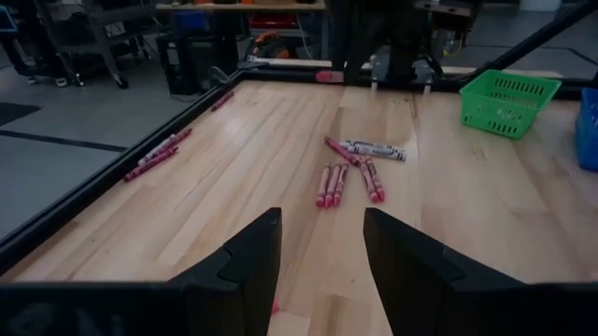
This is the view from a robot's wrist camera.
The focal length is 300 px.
Q: How far do I need to slide sideways to line up with the red-pink crayon @ (331, 143)?
A: Right by 0.034 m
Q: How far to go forward till I'm level with the red-pink crayon @ (331, 143)?
A: 0.348 m
